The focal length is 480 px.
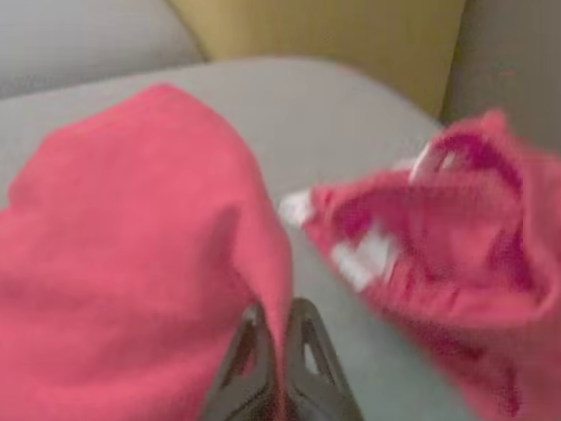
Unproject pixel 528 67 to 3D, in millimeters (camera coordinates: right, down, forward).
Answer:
(282, -161, 571)

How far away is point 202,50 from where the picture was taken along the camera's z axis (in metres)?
0.673

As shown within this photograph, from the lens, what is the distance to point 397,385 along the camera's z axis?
0.585 ft

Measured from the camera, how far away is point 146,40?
0.588 m

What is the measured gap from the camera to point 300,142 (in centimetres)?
32.5

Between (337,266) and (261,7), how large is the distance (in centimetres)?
42.4

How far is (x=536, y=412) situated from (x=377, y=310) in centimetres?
7.1

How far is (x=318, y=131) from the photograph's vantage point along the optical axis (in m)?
0.338

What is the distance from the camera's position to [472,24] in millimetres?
630

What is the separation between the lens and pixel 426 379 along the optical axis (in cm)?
18.0

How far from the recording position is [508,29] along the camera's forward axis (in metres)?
0.586

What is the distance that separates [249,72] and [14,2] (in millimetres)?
406

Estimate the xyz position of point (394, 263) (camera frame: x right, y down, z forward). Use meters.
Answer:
(0.044, 0.021, 0.186)

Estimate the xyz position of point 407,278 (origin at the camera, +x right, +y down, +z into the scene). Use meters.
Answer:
(0.048, 0.026, 0.180)

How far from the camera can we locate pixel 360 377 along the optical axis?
0.181 metres
